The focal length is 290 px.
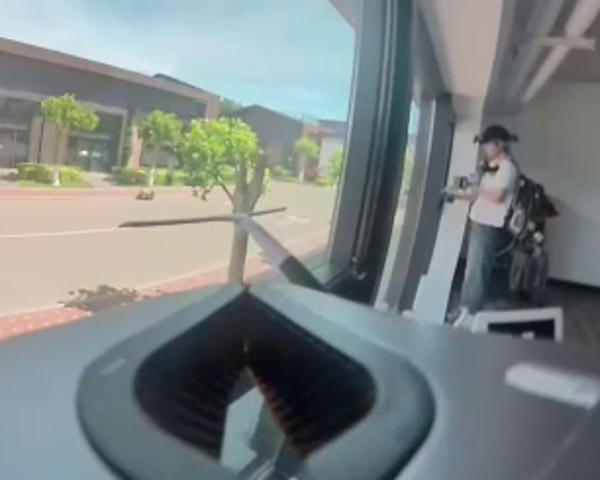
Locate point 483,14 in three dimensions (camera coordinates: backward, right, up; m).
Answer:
(-0.780, 0.677, 0.704)

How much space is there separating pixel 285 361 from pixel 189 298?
0.037m

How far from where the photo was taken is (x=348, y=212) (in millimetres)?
678

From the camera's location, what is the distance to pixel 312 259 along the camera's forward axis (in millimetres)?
696

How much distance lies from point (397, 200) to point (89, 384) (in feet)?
2.322

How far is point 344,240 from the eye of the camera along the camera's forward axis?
27.53 inches

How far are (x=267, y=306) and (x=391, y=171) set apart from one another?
0.623 m

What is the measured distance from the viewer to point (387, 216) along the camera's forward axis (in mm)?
697

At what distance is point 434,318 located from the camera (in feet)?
8.018

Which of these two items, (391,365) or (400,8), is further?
(400,8)

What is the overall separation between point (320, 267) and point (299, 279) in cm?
39.8

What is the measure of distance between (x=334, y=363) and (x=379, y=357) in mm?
12

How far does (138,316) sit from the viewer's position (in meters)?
0.082

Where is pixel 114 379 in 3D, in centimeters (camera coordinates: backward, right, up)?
(-5.8, -3.8, -3.3)

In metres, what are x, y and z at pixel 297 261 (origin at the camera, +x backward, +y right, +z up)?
(-0.292, -0.003, -0.020)

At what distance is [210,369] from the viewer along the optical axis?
3.74 inches

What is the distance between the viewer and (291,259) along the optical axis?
0.965 ft

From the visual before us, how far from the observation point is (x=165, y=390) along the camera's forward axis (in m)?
0.074

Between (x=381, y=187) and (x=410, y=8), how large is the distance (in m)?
0.419
